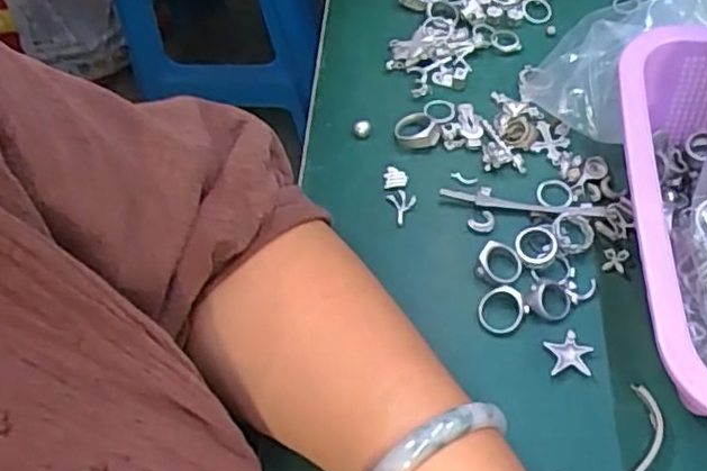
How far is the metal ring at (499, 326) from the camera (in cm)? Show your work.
Edges: (501, 285), (501, 336)
Physical size ≈ 2.7 cm
Size in pixels = 336 - 285 = 51 px
Focal length ≈ 700 px
Distance = focal length × physical size / size in pixels = 700 × 2.7 / 51 = 37.1 cm
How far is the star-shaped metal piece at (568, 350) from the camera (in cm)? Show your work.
Edges: (544, 349), (593, 349)
Physical size ≈ 2.5 cm
Size in pixels = 593 - 544 = 49 px
Distance = focal length × physical size / size in pixels = 700 × 2.5 / 49 = 35.7 cm
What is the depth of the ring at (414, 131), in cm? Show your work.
Edges: (393, 131), (441, 131)
Physical size ≈ 3.0 cm
Size in pixels = 441 - 393 = 48 px
Distance = focal length × physical size / size in pixels = 700 × 3.0 / 48 = 43.8 cm
